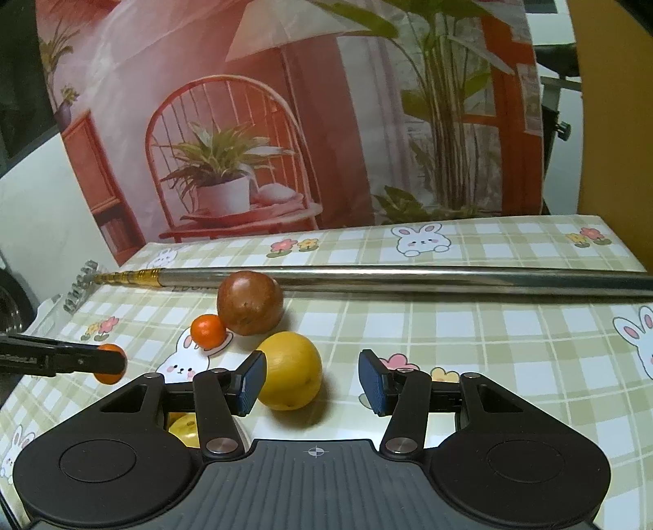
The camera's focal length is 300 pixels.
- Work out how far pixel 282,160 is from the camera's viewpoint.
- 597 mm
- At what distance from the camera does pixel 560,399 appear?
- 157 mm
- Estimate depth: pixel 226,191.
- 664 mm
- Does pixel 386,386 lie beyond 150 mm of the camera? Yes or no?
- no
- What's the z-distance of pixel 478,358 from the camera?
- 213 mm
- i need the depth for pixel 338,345
- 267 mm
